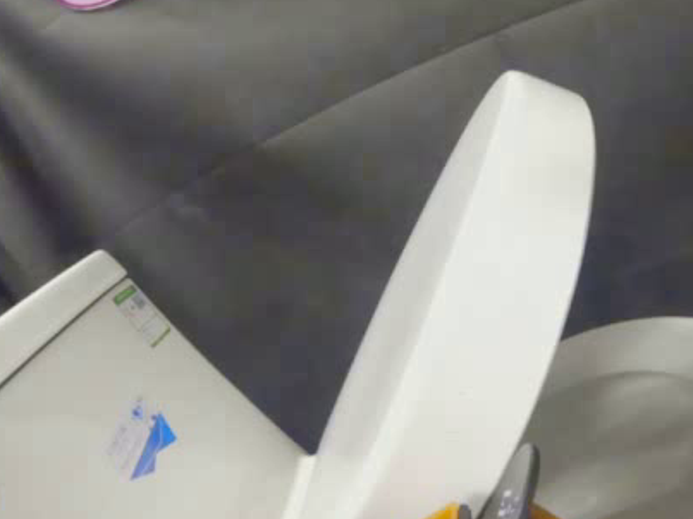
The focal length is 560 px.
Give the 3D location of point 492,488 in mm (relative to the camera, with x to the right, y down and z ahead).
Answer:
(34, 65, 124)

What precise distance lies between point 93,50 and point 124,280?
450mm

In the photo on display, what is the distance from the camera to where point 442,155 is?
2.127 ft

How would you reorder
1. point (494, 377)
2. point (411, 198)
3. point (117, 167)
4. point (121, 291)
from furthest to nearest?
point (117, 167) → point (411, 198) → point (121, 291) → point (494, 377)

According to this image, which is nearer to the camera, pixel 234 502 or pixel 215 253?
pixel 234 502

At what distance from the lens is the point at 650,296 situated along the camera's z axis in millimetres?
656

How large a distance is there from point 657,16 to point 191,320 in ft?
2.544

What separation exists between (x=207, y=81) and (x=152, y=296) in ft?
1.191

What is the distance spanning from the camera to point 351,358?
806 mm

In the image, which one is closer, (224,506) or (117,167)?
(224,506)

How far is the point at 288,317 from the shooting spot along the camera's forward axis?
800mm

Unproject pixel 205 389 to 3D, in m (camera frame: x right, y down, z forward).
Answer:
(-0.142, 0.140, 0.528)

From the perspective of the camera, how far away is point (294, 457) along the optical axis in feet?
1.828

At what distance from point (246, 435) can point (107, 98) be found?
568 millimetres

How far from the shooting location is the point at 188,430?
474mm

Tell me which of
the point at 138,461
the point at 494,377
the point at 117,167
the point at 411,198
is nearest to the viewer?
the point at 494,377

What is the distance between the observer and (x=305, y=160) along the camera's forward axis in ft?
2.299

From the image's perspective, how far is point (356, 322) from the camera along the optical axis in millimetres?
782

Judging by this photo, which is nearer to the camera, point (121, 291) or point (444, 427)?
point (444, 427)

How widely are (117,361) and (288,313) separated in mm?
362

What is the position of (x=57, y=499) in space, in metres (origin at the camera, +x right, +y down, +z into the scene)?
(-0.216, 0.180, 0.326)

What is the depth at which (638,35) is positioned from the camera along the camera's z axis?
524mm

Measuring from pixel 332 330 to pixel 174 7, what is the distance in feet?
1.851
